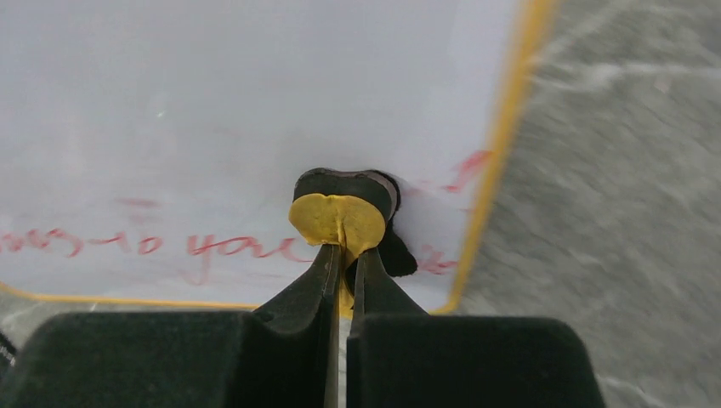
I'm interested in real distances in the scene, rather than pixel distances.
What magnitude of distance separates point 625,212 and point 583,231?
0.079ft

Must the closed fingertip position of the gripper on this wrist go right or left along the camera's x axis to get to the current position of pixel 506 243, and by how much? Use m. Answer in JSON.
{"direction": "right", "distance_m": 0.089}

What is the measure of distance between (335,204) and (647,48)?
0.194m

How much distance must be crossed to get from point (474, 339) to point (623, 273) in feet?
0.750

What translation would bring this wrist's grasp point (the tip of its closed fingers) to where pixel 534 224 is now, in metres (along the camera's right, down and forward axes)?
(0.104, -0.005, 0.067)

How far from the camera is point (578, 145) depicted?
0.679 feet

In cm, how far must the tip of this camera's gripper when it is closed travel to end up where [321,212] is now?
2.8

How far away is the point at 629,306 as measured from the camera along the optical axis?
0.212m

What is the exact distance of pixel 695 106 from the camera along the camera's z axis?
0.639 ft

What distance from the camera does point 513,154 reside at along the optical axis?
0.702 feet

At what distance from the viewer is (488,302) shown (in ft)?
0.744

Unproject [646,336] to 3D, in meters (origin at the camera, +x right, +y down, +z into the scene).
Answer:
(0.163, 0.078, 0.213)

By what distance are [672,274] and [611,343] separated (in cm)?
5.2

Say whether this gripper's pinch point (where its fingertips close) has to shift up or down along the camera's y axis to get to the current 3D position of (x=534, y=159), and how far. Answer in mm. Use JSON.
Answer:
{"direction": "up", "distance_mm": 43}

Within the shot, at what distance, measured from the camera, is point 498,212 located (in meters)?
0.219

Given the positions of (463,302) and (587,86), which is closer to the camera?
(587,86)

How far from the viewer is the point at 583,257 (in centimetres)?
21.4

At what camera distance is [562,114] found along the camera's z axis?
20.7 centimetres

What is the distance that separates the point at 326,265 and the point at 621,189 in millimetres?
184

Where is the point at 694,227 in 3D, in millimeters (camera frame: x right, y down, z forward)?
(181, 14, 202)

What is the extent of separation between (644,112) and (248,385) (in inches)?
9.48

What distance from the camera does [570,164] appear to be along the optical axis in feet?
0.686

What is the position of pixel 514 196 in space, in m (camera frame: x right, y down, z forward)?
(0.087, -0.003, 0.216)
